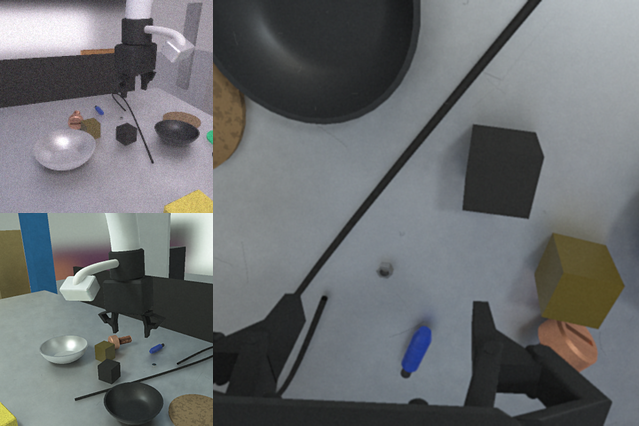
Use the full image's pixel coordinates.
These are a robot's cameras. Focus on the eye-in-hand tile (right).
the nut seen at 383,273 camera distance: 267 mm
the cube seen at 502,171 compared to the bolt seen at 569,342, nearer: the cube
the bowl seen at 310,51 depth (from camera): 196 mm
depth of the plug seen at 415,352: 286 mm
